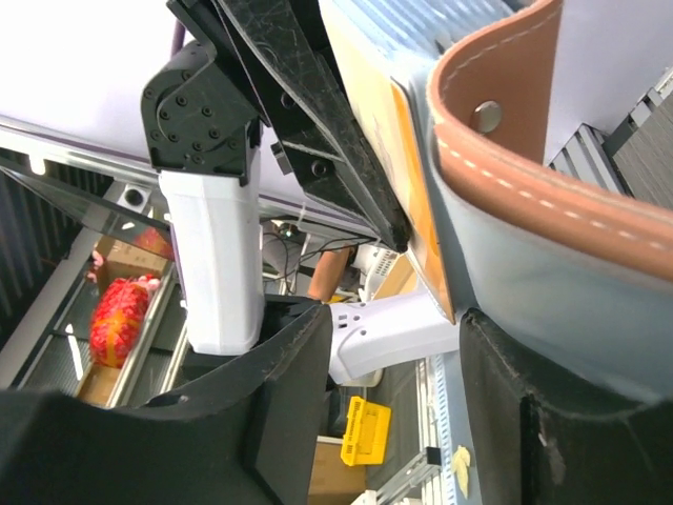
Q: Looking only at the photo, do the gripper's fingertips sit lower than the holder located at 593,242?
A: yes
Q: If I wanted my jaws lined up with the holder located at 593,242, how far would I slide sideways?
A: right: 1.4 inches
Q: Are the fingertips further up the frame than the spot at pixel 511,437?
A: yes
